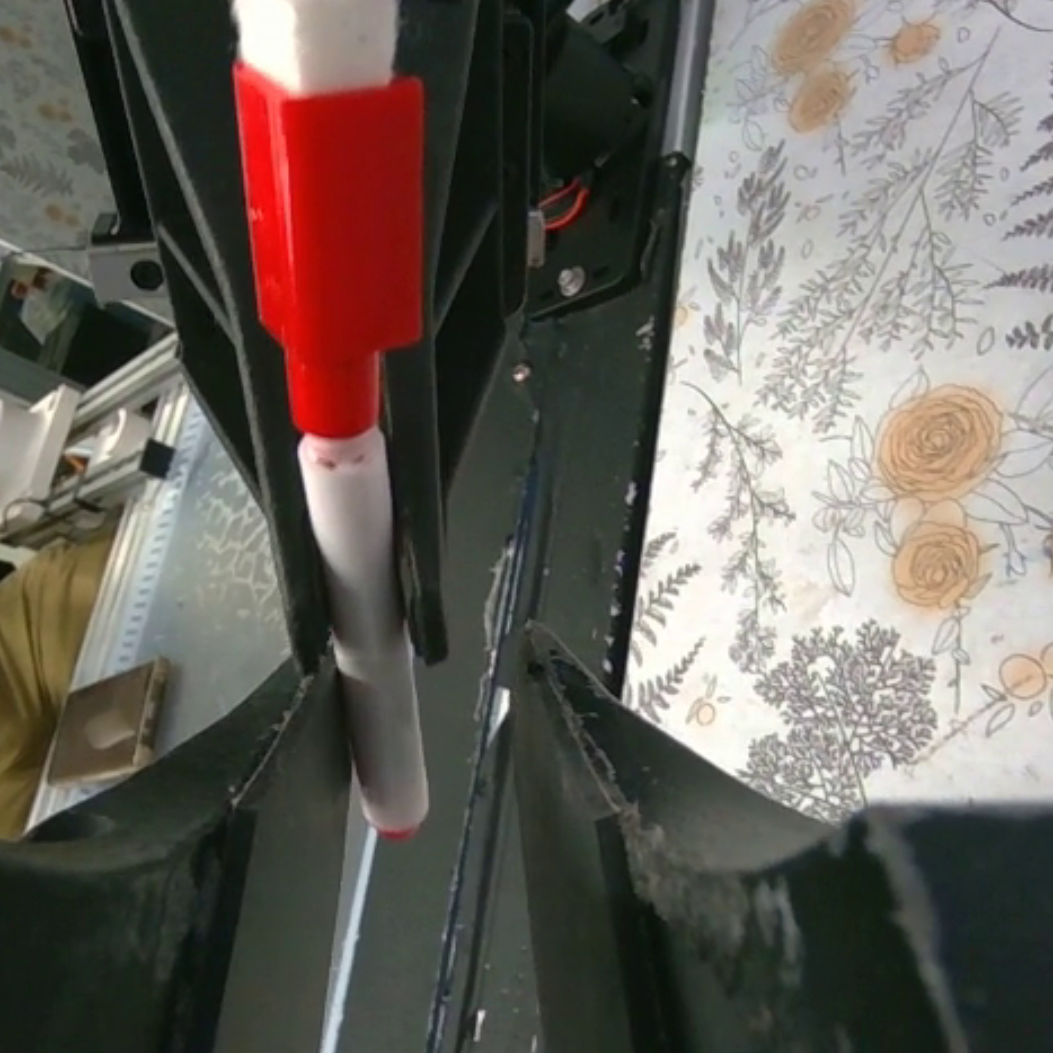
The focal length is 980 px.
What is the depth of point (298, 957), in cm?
8.7
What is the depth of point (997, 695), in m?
0.268
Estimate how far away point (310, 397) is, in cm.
10.1
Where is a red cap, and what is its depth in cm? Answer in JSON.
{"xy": [332, 143], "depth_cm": 8.3}
